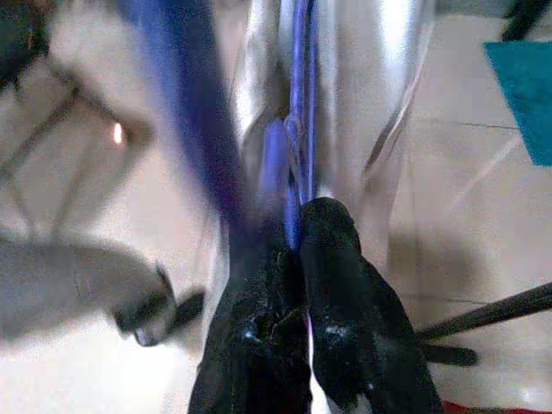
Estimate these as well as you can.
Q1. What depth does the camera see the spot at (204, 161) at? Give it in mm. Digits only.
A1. 98

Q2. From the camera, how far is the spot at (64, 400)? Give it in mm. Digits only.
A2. 784

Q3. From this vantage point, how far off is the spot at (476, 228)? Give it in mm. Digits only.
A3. 937

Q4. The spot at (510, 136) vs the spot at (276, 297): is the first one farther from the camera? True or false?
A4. true

